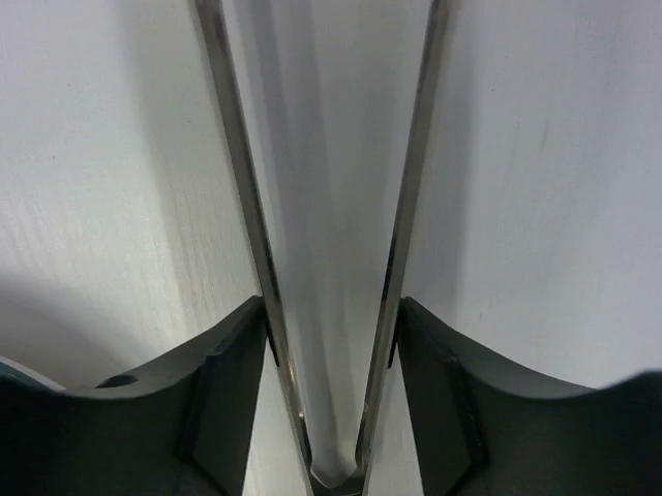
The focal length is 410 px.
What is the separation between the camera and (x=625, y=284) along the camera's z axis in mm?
153

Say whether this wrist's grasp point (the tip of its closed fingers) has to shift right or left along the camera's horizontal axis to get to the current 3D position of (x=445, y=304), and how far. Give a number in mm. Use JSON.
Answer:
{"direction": "right", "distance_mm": 43}

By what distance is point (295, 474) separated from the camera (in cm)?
18.1

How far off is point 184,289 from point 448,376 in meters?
0.100

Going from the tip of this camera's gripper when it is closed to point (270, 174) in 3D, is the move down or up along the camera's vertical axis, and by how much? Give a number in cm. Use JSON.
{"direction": "up", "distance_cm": 4.5}

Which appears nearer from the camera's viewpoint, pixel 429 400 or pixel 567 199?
pixel 429 400

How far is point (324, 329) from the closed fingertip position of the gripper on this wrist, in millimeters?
11

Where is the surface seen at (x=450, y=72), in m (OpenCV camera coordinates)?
(0.035, -0.055, 0.124)

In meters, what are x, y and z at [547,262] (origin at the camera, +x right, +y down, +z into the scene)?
(0.078, 0.004, 0.148)

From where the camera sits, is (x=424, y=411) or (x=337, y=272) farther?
(x=337, y=272)

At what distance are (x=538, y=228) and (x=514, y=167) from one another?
25 millimetres

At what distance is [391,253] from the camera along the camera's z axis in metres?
0.144

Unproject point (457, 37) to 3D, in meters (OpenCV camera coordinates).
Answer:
(0.037, -0.064, 0.120)

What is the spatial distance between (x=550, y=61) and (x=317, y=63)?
7.2 cm

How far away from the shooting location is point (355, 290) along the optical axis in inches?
5.86

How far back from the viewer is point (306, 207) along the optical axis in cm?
13.7

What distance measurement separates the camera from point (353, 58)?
0.121 metres

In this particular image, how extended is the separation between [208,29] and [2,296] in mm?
118

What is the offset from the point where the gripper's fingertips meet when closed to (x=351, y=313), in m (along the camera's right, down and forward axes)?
(0.008, 0.004, 0.003)

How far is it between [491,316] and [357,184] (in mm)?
74

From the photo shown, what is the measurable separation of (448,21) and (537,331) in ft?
0.383

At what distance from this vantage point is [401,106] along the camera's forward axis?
0.416 feet

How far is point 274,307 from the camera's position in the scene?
0.150 metres

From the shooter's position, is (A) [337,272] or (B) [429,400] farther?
(A) [337,272]

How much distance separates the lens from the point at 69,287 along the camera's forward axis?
0.143 meters
